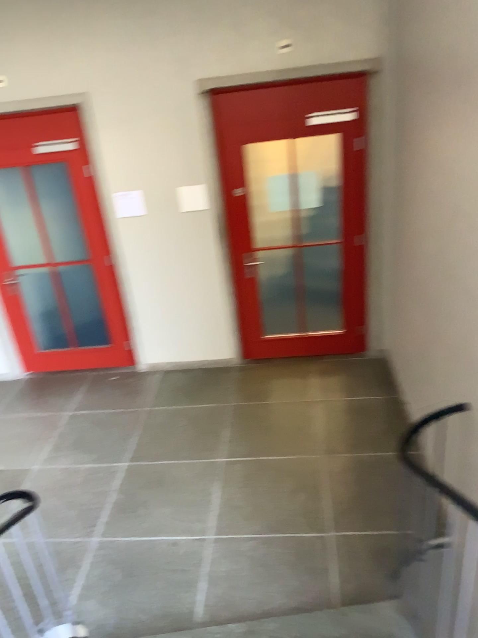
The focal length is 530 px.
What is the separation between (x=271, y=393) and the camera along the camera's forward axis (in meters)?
4.51

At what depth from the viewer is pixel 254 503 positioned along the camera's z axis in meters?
3.40

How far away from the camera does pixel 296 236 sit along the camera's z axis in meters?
4.54

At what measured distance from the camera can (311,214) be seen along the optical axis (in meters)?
4.43

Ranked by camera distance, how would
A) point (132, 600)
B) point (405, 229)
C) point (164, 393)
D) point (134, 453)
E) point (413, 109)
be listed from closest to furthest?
1. point (132, 600)
2. point (413, 109)
3. point (405, 229)
4. point (134, 453)
5. point (164, 393)

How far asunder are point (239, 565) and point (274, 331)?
2351mm

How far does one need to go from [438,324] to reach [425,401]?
0.60m

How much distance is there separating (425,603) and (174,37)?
398 centimetres

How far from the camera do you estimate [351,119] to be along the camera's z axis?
404 centimetres

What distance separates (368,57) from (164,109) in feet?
5.09

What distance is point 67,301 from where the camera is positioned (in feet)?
16.0

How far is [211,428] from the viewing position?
4164mm

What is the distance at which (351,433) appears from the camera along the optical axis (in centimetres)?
391

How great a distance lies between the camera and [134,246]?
457cm

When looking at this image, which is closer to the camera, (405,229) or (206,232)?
(405,229)

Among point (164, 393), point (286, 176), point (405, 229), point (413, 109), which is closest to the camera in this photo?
point (413, 109)

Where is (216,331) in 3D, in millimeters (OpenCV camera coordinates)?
(-217, 133, 4902)

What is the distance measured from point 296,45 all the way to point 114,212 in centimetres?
192

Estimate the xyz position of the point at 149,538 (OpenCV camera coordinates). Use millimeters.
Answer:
(-555, 1353, 3238)

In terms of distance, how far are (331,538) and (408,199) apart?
87.0 inches

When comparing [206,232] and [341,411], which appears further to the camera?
[206,232]

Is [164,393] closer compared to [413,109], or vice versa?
[413,109]

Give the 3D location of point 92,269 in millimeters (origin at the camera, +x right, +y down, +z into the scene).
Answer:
(-1322, -429, 4727)
